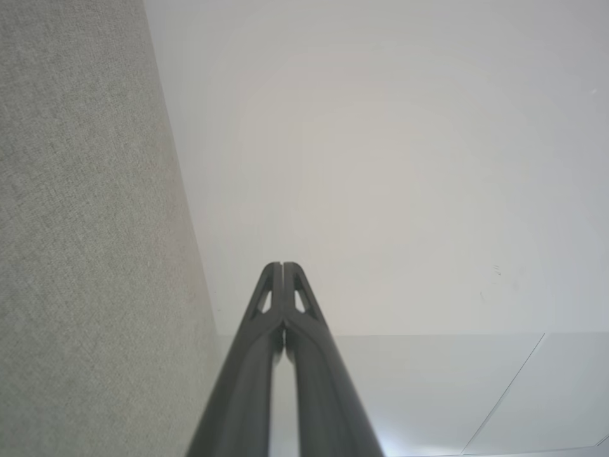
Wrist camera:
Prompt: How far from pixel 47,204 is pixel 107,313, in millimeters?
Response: 93 mm.

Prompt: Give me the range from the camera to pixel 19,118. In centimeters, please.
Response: 15 cm.

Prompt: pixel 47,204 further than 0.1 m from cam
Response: Yes.

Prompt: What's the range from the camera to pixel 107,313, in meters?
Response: 0.22 m.

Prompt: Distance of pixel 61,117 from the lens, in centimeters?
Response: 17 cm.

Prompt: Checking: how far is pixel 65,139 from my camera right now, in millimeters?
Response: 179 mm.

